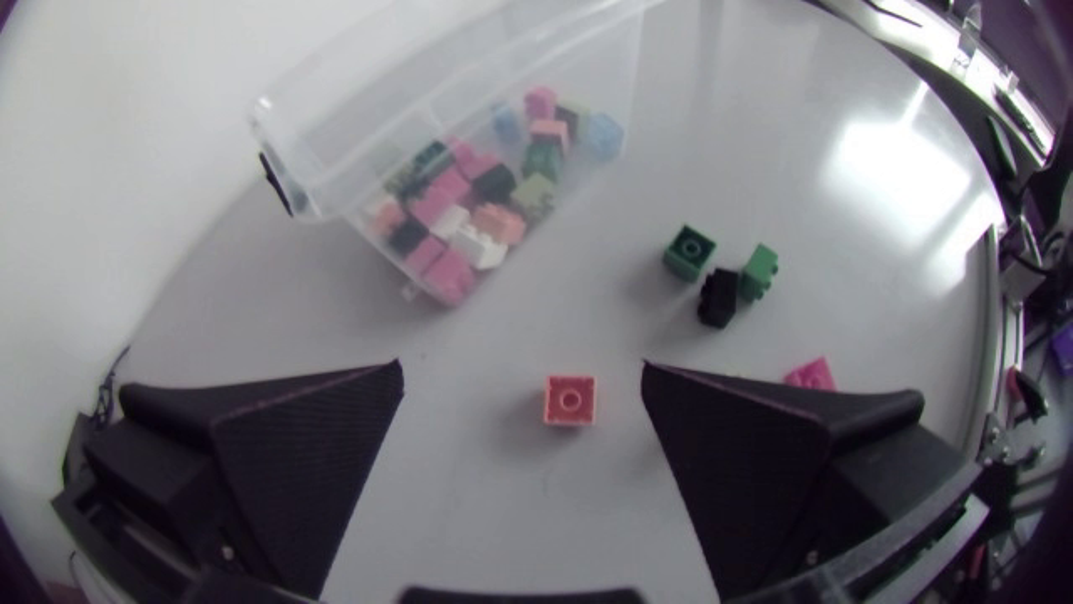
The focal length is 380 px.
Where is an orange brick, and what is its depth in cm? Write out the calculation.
Pixel: (570, 400)
Opposite edges: (544, 400), (594, 400)
Apparent span = 594 - 544 = 50 px
True span: about 3.2 cm
Depth = focal length * true span / apparent span = 380 * 3.2 / 50 = 24.3 cm
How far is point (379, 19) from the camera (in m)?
0.250
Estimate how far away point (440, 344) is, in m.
0.288
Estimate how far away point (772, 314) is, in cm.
24.7
